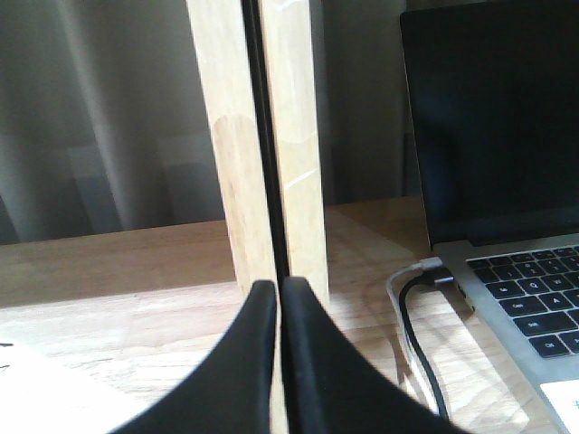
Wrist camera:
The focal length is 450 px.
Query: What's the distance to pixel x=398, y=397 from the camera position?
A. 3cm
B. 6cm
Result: B.
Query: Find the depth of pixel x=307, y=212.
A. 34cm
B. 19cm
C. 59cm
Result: B.
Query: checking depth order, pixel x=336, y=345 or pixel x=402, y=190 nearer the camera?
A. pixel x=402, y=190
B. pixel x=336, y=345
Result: B.
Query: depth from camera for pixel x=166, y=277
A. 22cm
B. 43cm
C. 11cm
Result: B.
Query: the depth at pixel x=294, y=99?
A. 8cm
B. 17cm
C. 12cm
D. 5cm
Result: B.
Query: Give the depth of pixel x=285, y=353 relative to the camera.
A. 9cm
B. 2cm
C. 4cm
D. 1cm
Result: A.
